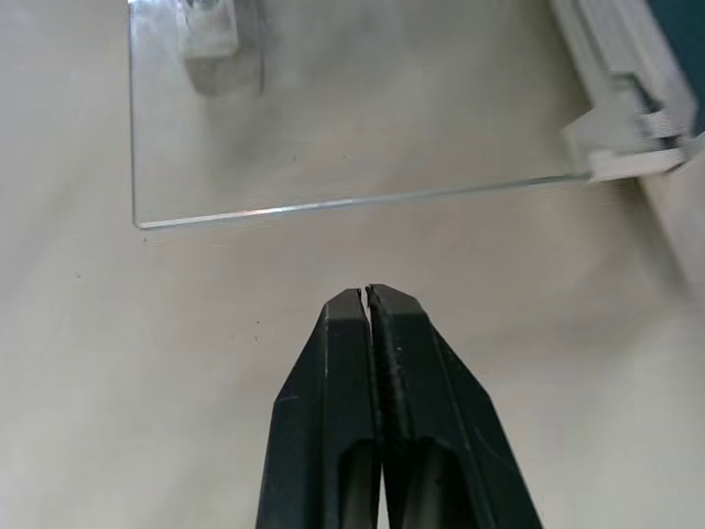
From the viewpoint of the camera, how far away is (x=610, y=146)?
0.436 ft

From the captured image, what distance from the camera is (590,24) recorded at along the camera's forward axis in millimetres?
141

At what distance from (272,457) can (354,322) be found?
0.026 metres

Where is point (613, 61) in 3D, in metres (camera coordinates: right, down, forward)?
(0.085, -0.065, 0.136)

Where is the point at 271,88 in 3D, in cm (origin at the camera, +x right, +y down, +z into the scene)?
(-2.8, -6.7, 16.4)

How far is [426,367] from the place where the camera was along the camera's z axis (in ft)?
0.219

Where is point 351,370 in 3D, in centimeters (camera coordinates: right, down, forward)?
(0.1, 1.6, 6.4)

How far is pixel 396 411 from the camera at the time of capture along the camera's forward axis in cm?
6.1

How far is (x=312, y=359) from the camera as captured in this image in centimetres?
6.9

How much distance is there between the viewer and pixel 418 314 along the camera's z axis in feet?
0.254

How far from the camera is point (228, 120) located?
0.156 metres

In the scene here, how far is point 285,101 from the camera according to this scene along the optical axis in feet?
0.531

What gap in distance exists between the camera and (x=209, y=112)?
0.156 m

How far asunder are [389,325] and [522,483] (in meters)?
0.029
